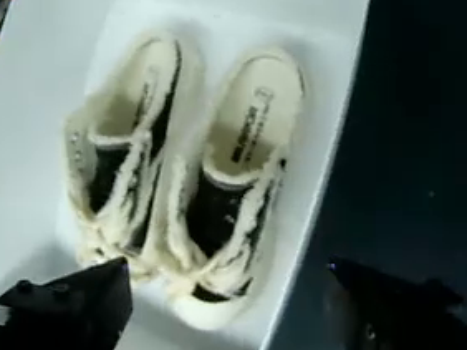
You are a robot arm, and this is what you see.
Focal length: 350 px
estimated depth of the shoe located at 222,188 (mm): 255
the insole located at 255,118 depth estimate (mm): 299
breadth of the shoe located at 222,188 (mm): 81
